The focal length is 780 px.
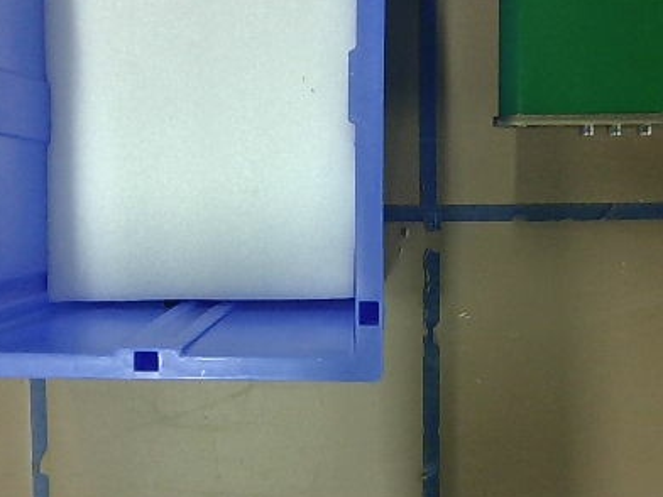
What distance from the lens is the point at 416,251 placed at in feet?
1.51

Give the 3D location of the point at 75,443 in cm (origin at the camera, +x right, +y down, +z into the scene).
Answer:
(-15.7, 12.0, 48.3)

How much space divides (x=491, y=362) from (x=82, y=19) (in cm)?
30.4

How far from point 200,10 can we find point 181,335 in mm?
185

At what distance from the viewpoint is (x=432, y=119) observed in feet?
1.49

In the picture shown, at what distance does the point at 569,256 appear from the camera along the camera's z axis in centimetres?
45.4

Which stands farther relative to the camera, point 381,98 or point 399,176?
point 399,176

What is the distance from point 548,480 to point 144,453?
24.5cm

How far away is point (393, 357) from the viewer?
0.47 meters

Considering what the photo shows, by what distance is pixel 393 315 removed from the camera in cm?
46.4

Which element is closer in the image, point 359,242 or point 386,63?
point 359,242

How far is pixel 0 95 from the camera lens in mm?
388

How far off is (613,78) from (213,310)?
23.6 centimetres

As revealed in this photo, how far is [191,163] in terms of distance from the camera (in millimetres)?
436

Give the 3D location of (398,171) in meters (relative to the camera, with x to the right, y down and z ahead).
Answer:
(0.039, -0.045, 0.458)

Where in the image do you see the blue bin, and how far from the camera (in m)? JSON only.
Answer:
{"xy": [144, 359], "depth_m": 0.324}

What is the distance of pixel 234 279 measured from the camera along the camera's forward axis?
1.433ft

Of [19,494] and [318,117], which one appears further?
[19,494]
